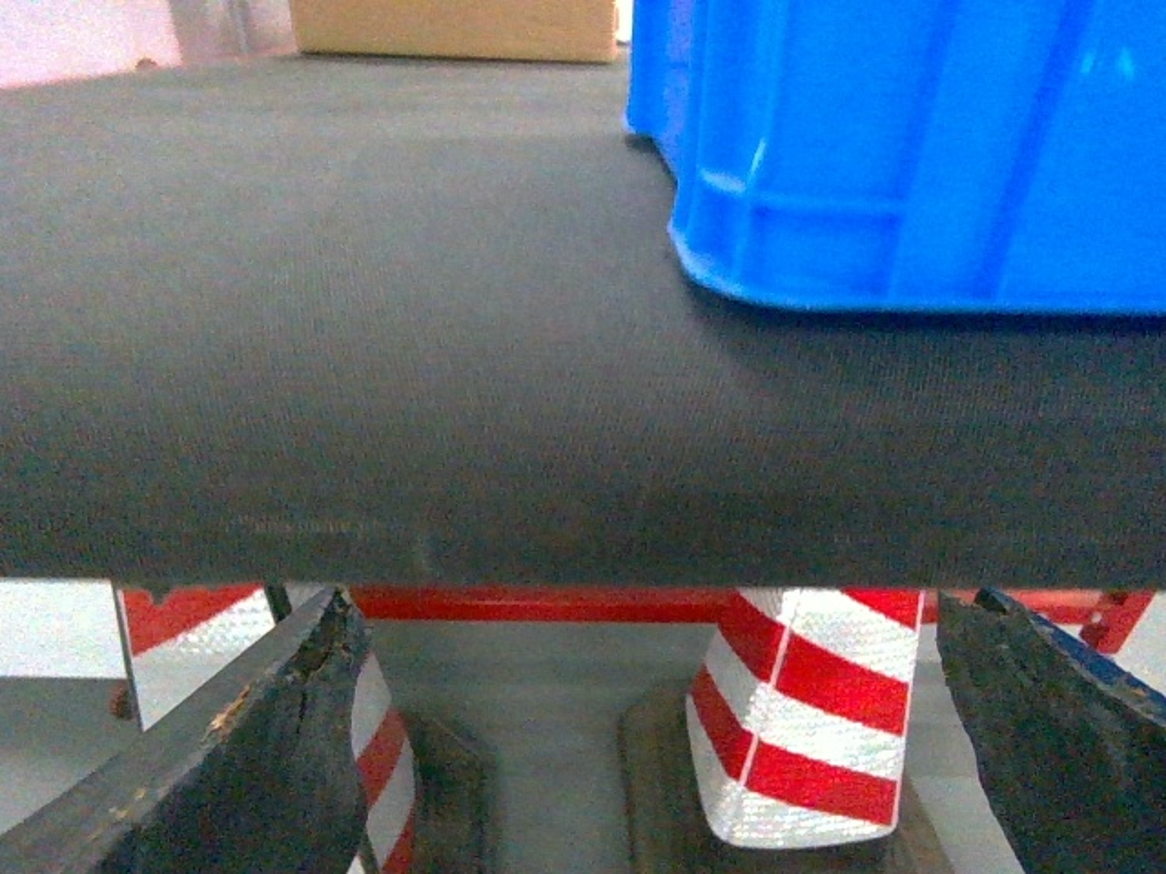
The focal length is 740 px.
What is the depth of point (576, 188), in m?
0.321
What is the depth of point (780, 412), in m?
0.182
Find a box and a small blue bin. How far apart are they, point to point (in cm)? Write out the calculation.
Box: at (430, 28), depth ≈ 100.6 cm
Small blue bin: at (908, 155), depth ≈ 16.6 cm
Gap across the image ≈ 60.0 cm
Depth gap = 100.6 - 16.6 = 84.0 cm
Total distance = sqrt(gap across the image^2 + depth gap^2) = sqrt(60.0^2 + 84.0^2) = 103.2 cm
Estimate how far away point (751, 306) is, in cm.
20.8
